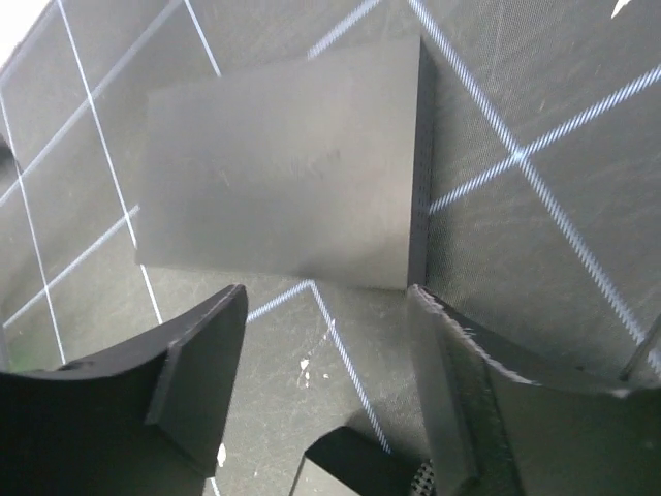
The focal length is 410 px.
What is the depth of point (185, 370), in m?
0.085
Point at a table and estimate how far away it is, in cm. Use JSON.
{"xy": [516, 258], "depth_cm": 15.9}
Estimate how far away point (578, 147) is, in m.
0.151
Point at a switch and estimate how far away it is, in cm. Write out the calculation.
Pixel: (284, 196)
Endpoints: (279, 273), (296, 61)
Apparent span = sqrt((296 - 279)^2 + (273 - 61)^2) = 213 px
True span: about 9.6 cm
Depth = focal length * true span / apparent span = 410 * 9.6 / 213 = 18.5 cm
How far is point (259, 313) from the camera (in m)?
0.216
